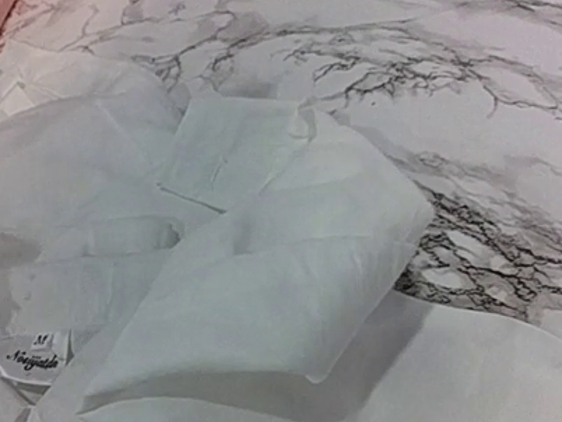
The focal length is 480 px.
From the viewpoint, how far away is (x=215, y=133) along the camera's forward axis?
0.25 metres

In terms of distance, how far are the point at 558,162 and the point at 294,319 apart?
20.6cm

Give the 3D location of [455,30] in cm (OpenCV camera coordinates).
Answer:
(12.3, -13.1, 31.0)

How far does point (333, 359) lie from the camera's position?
0.13 m

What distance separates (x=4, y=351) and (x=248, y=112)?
16.7cm

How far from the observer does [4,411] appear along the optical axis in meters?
0.16

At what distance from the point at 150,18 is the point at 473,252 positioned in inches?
12.77

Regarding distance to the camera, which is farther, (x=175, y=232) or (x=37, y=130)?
(x=37, y=130)

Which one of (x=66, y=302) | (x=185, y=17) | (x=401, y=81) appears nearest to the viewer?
(x=66, y=302)

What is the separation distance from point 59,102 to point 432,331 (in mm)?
255

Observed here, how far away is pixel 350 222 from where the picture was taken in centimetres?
14.4

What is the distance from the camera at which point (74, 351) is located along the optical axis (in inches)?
6.89

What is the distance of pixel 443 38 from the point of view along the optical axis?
1.010 ft

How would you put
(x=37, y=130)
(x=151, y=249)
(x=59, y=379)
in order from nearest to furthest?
(x=59, y=379)
(x=151, y=249)
(x=37, y=130)

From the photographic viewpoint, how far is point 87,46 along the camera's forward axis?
1.270 ft

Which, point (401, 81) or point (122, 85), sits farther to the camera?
point (122, 85)

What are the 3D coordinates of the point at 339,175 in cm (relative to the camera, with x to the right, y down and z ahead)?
(2.0, -1.2, 16.2)

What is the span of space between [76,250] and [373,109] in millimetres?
188

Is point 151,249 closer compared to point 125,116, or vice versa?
point 151,249

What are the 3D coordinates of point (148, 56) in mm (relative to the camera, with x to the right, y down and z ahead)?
(-103, -124, 356)

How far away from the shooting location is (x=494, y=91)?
0.28m

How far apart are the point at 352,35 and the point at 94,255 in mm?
230

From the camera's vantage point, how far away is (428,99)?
0.922 feet
